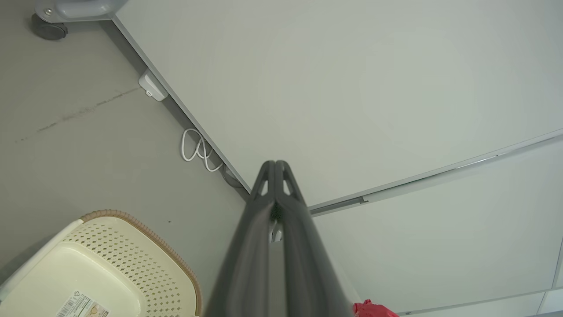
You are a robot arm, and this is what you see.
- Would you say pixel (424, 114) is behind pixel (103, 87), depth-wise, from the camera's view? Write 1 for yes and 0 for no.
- 1
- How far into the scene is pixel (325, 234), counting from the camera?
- The depth is 40.6 inches.
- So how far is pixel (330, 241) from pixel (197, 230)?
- Close to 26.1 inches.
